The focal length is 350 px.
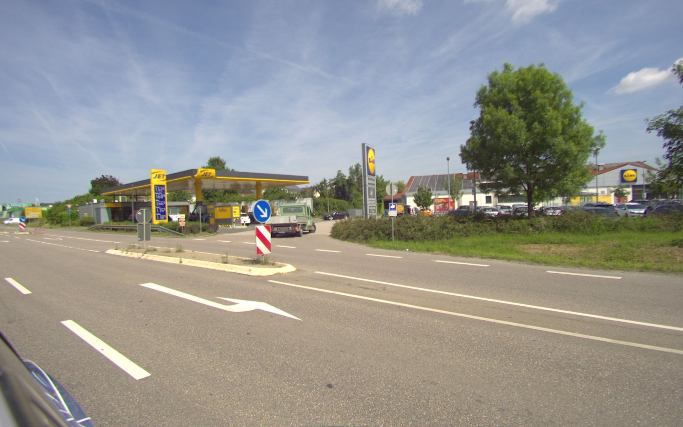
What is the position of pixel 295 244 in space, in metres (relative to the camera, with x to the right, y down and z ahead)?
(-2.16, 1.68, 18.71)

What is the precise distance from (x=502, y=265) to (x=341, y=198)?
64.2 metres

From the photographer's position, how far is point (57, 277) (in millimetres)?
9394

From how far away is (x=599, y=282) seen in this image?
7426 millimetres

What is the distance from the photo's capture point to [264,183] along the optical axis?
42.1m

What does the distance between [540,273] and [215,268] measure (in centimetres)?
847

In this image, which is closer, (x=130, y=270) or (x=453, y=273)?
(x=453, y=273)

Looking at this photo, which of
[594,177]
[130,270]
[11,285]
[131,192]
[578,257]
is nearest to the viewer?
[11,285]

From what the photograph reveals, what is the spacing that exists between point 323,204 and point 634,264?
5443 cm

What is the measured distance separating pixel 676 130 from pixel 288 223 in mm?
19823

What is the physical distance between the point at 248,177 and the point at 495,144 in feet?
99.2

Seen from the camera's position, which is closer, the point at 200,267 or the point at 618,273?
the point at 618,273

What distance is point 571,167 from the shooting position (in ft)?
53.2

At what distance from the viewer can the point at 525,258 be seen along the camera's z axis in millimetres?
11209

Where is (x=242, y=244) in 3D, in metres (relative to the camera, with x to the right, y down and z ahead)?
(-5.28, 1.74, 19.91)

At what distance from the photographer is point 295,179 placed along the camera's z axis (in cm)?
4602

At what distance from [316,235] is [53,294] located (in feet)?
61.6

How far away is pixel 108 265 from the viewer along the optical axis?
11511mm

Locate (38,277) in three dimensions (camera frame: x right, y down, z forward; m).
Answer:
(-7.87, 1.68, 9.38)

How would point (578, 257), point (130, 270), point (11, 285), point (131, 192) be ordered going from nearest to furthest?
point (11, 285) < point (130, 270) < point (578, 257) < point (131, 192)

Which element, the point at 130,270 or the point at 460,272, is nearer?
the point at 460,272

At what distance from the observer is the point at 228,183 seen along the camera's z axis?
41.2 meters

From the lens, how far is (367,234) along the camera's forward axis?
18440 millimetres
